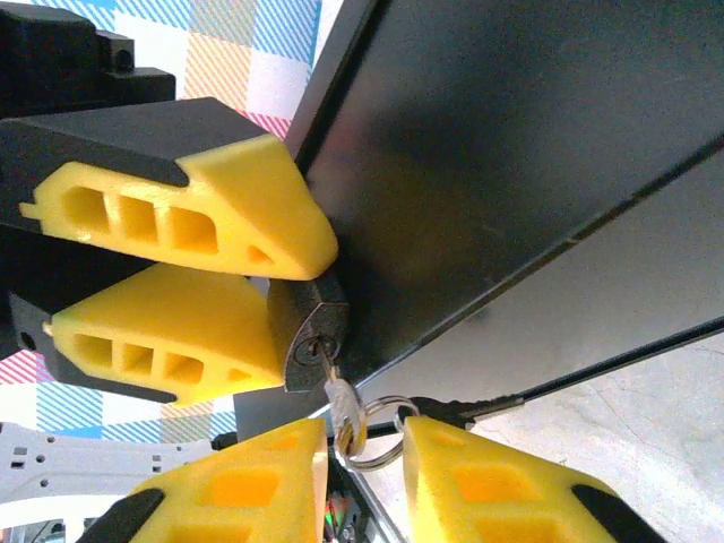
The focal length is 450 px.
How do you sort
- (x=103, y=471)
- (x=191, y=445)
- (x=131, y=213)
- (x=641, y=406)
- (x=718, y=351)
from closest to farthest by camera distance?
1. (x=131, y=213)
2. (x=718, y=351)
3. (x=641, y=406)
4. (x=103, y=471)
5. (x=191, y=445)

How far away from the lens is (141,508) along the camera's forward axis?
0.197 ft

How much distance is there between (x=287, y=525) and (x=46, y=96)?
0.386 feet

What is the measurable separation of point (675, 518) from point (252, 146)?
0.24 m

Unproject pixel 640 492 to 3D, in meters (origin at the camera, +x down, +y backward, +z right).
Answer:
(0.107, -0.214, 0.138)

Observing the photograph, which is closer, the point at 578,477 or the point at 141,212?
the point at 578,477

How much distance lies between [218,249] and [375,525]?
420 mm

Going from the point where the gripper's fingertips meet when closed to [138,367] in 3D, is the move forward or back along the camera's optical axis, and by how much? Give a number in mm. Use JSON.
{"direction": "forward", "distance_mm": 29}

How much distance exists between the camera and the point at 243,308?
132 mm

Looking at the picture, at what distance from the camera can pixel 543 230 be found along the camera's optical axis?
62 millimetres

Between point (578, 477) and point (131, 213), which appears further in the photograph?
point (131, 213)

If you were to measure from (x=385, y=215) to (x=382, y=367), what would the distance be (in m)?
0.03

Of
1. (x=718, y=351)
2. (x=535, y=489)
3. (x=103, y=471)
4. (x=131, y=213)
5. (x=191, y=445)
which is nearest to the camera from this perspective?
(x=535, y=489)

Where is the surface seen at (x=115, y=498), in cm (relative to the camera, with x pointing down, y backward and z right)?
(18.7, -36.5, -20.0)

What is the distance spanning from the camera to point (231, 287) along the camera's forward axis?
13.8cm

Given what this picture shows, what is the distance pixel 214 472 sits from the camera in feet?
0.23

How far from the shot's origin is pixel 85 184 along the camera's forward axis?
9.3 cm

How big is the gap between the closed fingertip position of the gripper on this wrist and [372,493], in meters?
0.39

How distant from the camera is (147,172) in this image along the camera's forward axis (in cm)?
9.1

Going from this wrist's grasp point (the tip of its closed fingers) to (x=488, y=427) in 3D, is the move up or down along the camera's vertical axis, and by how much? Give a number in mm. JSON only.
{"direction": "down", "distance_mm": 71}

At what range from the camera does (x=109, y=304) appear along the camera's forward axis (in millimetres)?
120

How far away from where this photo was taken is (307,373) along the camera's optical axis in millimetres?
111

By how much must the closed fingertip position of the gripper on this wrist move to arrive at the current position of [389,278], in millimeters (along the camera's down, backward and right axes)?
(-34, -3, 6)

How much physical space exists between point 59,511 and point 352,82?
40.8 cm

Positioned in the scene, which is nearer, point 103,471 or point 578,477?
point 578,477

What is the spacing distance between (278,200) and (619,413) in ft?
0.70

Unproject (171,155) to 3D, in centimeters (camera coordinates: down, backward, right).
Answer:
(-2.4, -9.0, -3.8)
